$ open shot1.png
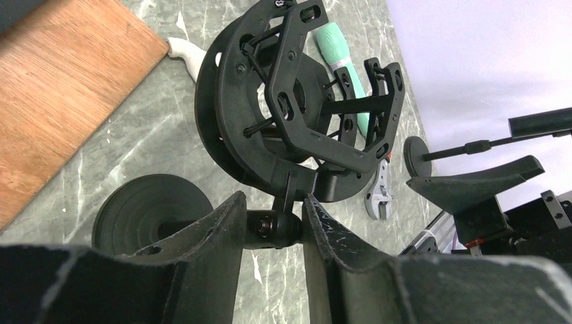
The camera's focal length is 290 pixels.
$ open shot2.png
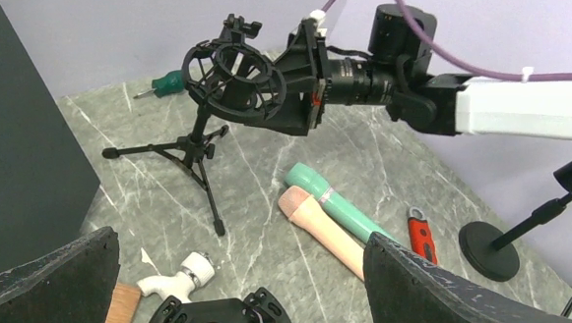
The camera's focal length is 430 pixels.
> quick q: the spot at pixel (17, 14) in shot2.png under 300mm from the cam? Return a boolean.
False
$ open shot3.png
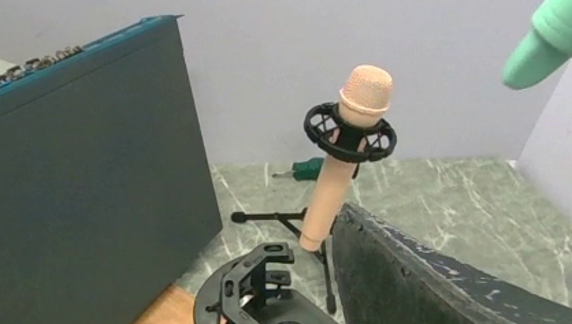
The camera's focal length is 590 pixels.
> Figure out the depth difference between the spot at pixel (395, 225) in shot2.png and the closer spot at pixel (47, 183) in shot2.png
294mm
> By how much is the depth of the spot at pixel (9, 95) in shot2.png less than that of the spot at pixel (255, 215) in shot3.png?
509mm
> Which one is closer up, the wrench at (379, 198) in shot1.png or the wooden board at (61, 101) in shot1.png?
The wooden board
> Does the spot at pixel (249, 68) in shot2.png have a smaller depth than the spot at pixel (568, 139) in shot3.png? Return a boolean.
True
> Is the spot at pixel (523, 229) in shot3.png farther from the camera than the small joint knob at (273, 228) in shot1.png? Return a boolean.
True
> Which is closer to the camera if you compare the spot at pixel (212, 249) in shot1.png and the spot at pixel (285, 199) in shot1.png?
The spot at pixel (212, 249) in shot1.png
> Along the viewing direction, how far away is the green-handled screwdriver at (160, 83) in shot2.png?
672mm
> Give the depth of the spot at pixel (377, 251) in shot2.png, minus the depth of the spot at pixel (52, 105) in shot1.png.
-95mm
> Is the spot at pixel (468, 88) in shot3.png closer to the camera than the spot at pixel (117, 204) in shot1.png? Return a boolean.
False
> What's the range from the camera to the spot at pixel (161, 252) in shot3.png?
675mm
